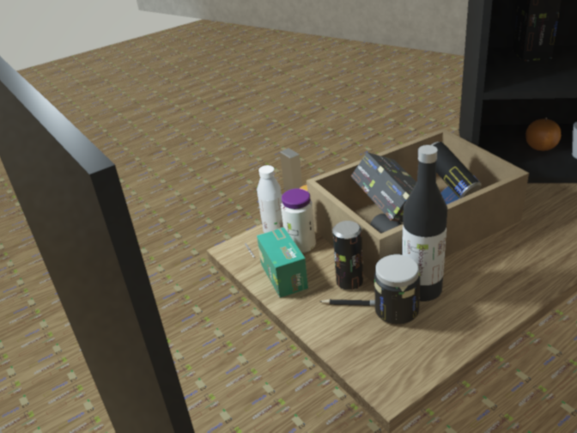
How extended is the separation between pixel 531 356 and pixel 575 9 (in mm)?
1176

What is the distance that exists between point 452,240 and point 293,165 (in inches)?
71.23

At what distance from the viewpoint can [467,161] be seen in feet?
4.471

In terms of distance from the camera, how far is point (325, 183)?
1296 mm

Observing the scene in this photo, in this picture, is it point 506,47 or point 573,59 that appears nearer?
point 573,59

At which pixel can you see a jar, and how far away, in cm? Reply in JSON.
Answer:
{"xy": [299, 218], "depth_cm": 121.4}

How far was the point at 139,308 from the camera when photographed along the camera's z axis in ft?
1.721

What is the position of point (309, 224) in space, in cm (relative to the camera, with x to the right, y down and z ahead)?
(4.3, 1.7, 123.4)

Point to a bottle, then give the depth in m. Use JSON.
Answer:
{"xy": [426, 226], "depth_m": 1.019}

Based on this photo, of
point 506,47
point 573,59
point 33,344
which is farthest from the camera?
point 33,344

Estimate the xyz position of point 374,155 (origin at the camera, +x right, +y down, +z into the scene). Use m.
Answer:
(0.183, -0.128, 1.266)

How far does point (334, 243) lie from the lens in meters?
1.113

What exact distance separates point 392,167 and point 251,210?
176.4 cm

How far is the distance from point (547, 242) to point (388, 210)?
1.115 feet

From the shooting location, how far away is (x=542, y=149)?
147.5 cm

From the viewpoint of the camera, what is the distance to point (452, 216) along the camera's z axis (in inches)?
45.83

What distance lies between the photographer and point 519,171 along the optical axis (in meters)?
1.232

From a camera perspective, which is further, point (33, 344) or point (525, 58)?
point (33, 344)

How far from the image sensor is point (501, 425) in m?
1.849
